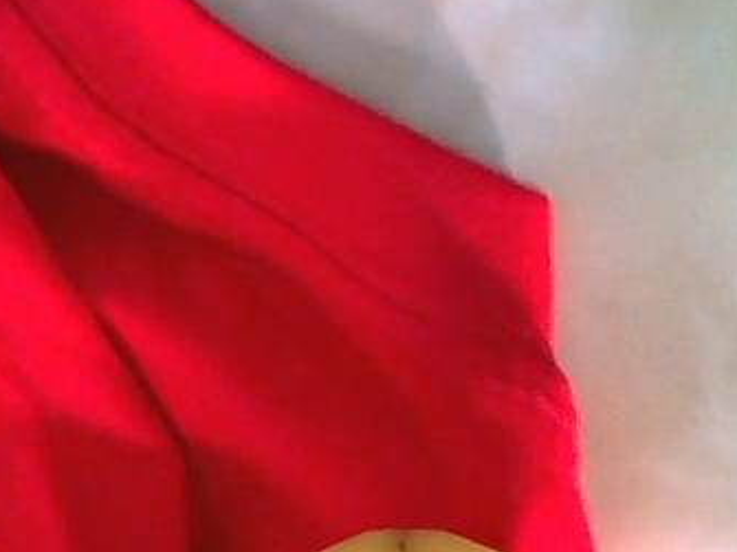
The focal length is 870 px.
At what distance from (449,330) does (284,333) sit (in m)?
0.022

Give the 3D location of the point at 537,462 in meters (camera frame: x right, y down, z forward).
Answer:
(0.021, 0.023, 0.107)

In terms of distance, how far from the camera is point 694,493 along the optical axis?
0.107 meters

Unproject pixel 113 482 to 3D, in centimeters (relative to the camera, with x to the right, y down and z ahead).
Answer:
(-3.4, 2.8, 11.9)

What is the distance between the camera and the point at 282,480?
0.374 feet

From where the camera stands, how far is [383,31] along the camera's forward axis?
0.358ft

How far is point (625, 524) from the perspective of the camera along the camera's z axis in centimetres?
11.0

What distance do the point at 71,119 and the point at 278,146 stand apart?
2.9 cm

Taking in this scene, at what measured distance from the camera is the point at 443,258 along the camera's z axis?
108 mm

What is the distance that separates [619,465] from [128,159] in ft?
0.246

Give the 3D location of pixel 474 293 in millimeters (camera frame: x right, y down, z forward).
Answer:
(13, 2, 107)

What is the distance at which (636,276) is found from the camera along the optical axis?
10.5cm

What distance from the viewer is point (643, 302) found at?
0.105 meters

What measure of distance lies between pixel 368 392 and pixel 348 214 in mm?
23

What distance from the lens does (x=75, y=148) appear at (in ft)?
0.384

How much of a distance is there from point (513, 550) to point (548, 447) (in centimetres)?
1.4

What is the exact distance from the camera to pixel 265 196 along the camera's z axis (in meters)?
0.112

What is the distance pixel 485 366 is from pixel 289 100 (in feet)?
0.137
